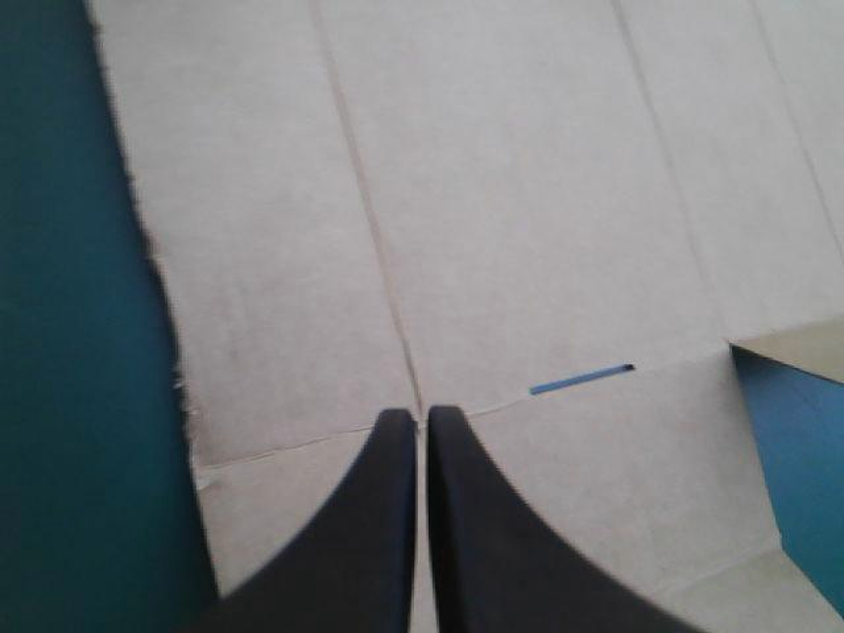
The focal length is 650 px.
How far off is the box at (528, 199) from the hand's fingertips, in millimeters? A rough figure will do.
Distance is 238 mm.

